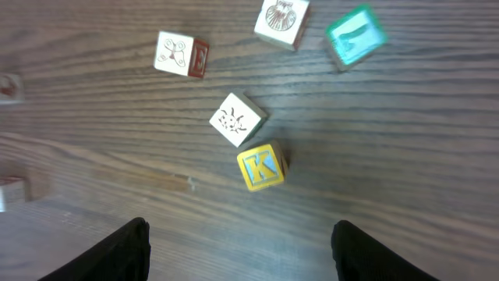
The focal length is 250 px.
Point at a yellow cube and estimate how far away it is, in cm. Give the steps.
Position in the image: (262, 161)
Opposite edges: (257, 147), (270, 186)
Apparent span = sqrt((270 - 257)**2 + (186 - 147)**2) = 41 px
True span ~ 3.1 cm
Distance = focal length * true span / apparent span = 250 * 3.1 / 41 = 18.9 cm
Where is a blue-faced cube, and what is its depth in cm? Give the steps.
Position in the image: (355, 35)
Opposite edges: (341, 18), (366, 55)
Apparent span = sqrt((366 - 341)**2 + (55 - 18)**2) = 45 px
True span ~ 2.9 cm
Distance = focal length * true span / apparent span = 250 * 2.9 / 45 = 16.1 cm
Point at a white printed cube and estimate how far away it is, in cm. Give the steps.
Position in the image: (238, 119)
Opposite edges: (221, 105), (254, 132)
Apparent span = sqrt((254 - 221)**2 + (132 - 105)**2) = 43 px
True span ~ 3.3 cm
Distance = focal length * true span / apparent span = 250 * 3.3 / 43 = 19.2 cm
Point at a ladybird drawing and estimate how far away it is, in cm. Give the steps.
Position in the image: (281, 15)
Opposite edges: (266, 15), (295, 15)
Apparent span = 295 - 266 = 29 px
True span ~ 2.0 cm
Distance = focal length * true span / apparent span = 250 * 2.0 / 29 = 17.2 cm
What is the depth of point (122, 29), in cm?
24.0
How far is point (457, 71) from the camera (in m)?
0.174
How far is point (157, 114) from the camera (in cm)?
24.3
